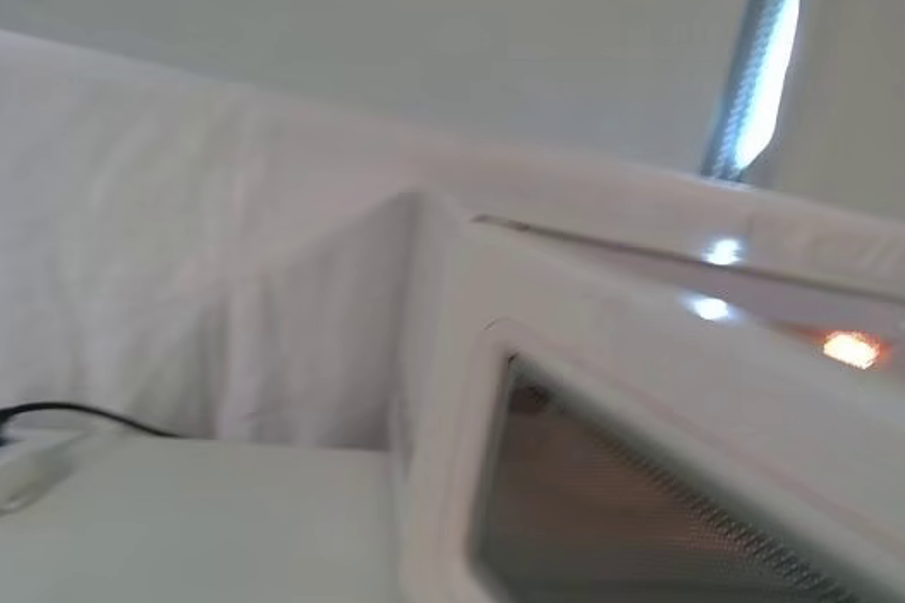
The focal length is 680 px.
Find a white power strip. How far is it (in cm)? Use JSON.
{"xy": [6, 478], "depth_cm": 44.9}
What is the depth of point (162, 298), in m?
0.603
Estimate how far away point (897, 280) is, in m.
0.832
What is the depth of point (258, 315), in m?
0.629
